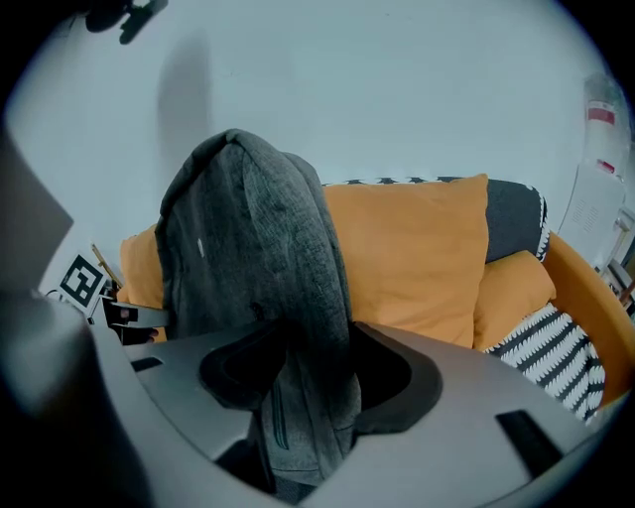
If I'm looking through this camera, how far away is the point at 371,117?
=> 22.5 centimetres
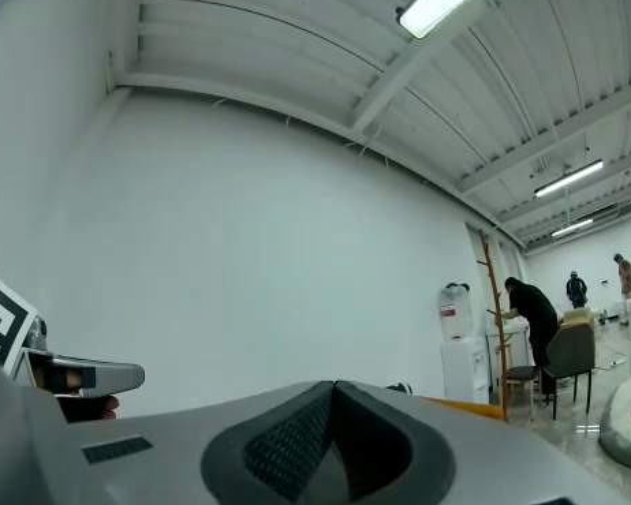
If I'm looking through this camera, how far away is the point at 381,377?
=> 117.8 centimetres
